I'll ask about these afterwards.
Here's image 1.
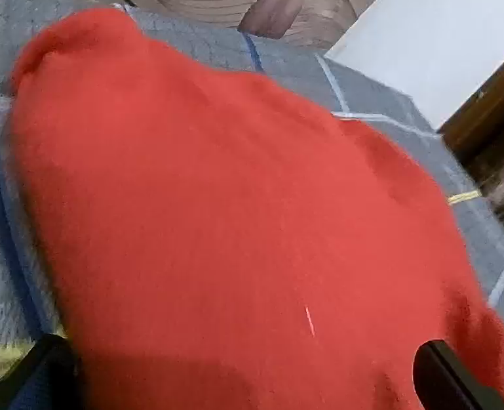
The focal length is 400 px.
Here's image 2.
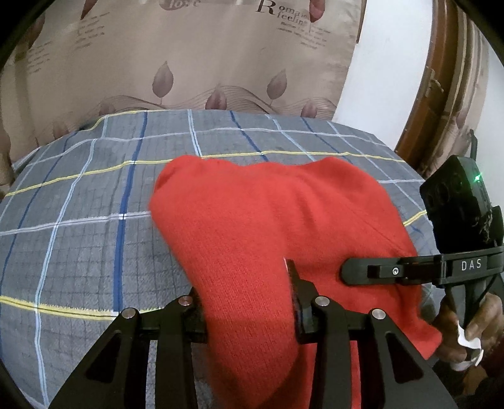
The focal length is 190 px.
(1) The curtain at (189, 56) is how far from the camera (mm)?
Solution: 320
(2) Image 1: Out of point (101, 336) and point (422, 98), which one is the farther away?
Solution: point (422, 98)
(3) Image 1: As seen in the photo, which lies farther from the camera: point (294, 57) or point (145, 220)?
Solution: point (294, 57)
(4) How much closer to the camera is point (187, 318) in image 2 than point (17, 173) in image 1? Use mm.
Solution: 69
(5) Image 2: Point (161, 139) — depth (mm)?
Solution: 321
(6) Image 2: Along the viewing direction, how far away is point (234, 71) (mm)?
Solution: 376
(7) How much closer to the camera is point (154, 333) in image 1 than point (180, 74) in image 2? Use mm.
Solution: 254
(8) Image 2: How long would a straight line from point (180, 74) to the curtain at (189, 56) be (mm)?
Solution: 51
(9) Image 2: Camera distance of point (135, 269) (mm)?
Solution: 150
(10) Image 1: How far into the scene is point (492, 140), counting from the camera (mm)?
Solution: 1059
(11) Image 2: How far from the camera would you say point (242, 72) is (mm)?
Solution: 383
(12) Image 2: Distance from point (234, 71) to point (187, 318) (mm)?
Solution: 495
